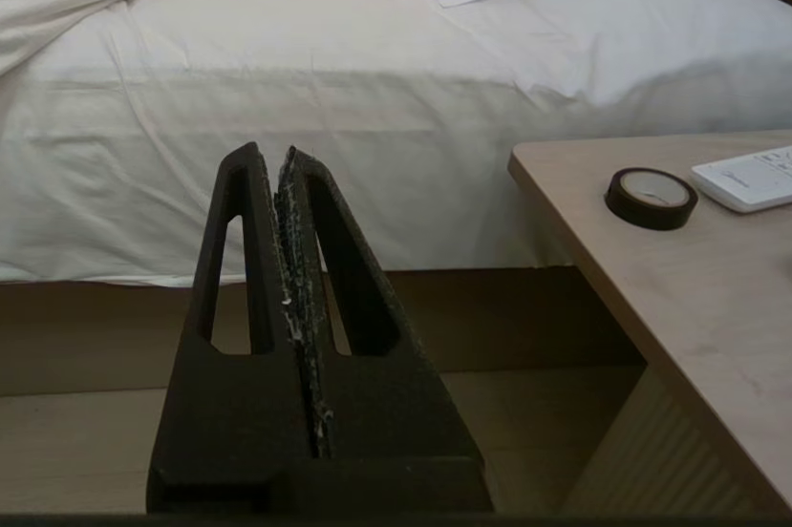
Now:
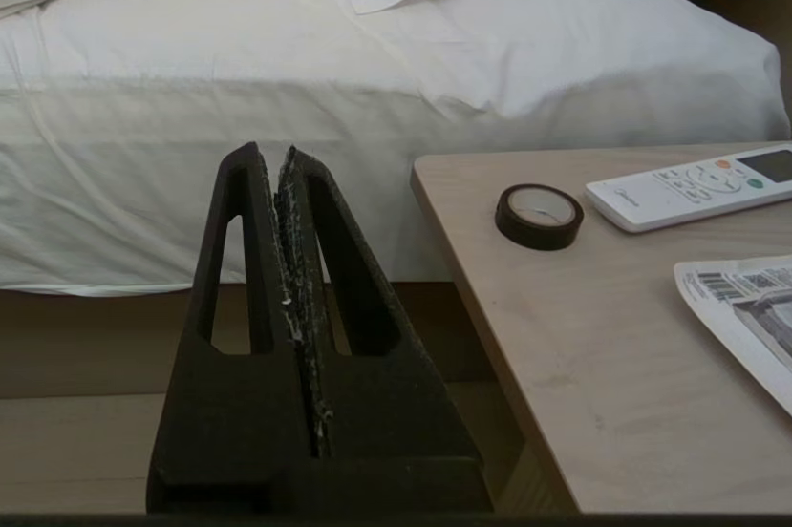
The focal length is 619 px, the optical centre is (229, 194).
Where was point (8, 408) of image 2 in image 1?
[69, 402]
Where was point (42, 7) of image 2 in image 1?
[128, 1]
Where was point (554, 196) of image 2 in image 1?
[664, 178]
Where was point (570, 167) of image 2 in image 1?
[664, 152]
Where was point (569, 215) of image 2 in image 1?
[684, 196]
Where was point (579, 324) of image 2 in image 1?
[711, 298]
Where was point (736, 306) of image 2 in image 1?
out of view
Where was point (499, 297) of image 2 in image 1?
[627, 274]
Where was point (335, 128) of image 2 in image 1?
[430, 117]
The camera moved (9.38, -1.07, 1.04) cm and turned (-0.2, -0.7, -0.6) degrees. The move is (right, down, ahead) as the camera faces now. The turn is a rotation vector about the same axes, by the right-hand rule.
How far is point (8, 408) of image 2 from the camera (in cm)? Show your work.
Match in image 1: (69, 402)
Lens distortion: small
Without the rotation = (69, 402) rotated by (0.2, 0.7, 0.6) degrees = (75, 397)
Shift in x = 75 - 8 = 67 px
Pixels from centre = 75 - 229 = -154 px
Depth = (focal length * move right - pixels from centre * move ahead) / shift = (619 * 9.38 - (-154) * 1.04) / 67 = (5806.22 - (-160.16)) / 67 = 5966.38 / 67 = 89.1 cm
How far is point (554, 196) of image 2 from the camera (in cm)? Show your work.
Match in image 1: (664, 178)
Lens distortion: small
Without the rotation = (664, 178) rotated by (0.2, 0.7, 0.6) degrees = (676, 180)
Shift in x = 676 - 554 = 122 px
Pixels from centre = 676 - 229 = 447 px
Depth = (focal length * move right - pixels from centre * move ahead) / shift = (619 * 9.38 - 447 * 1.04) / 122 = (5806.22 - 464.88) / 122 = 5341.34 / 122 = 43.8 cm
